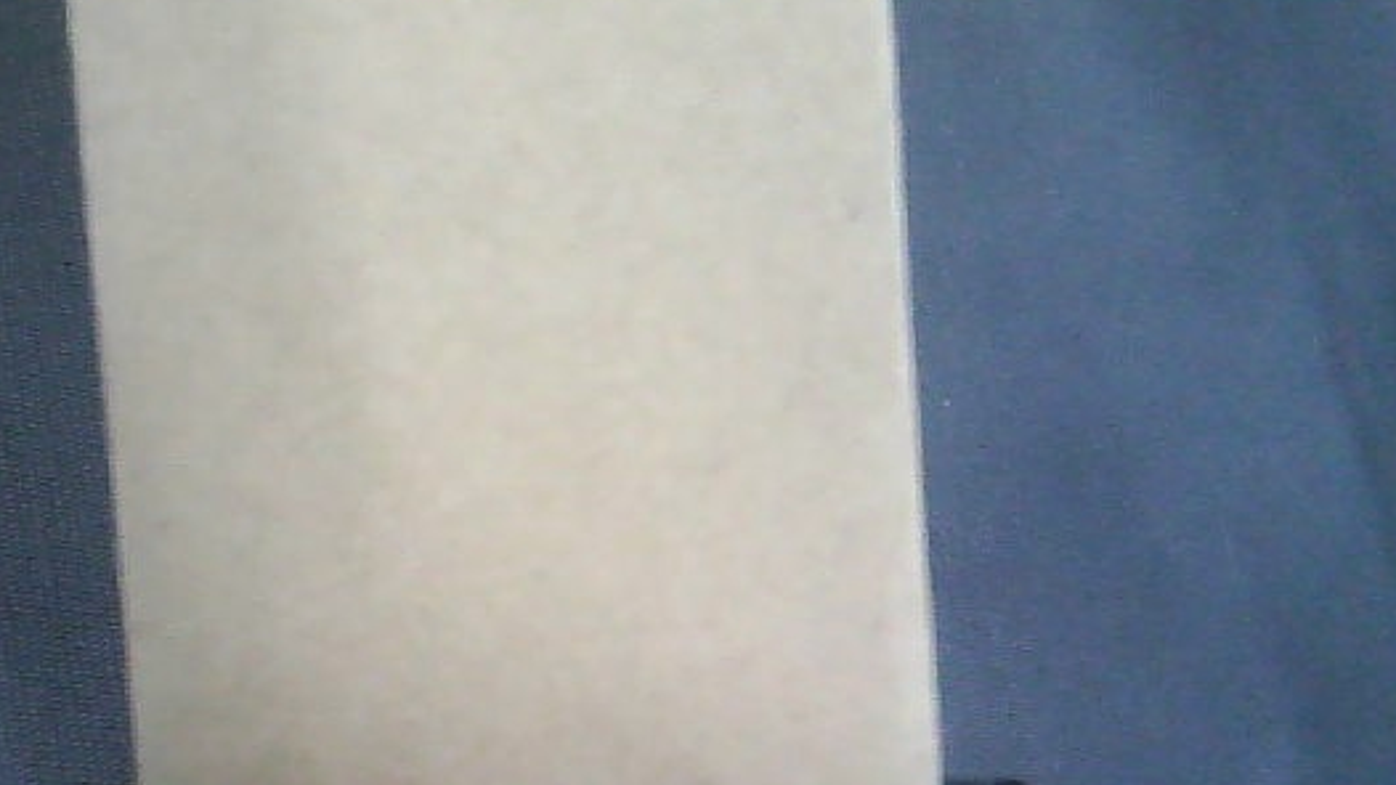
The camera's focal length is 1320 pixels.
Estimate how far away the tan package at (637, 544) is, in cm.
7.8
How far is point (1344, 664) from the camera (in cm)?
41.8
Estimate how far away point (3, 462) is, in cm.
29.2
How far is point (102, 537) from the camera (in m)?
0.291
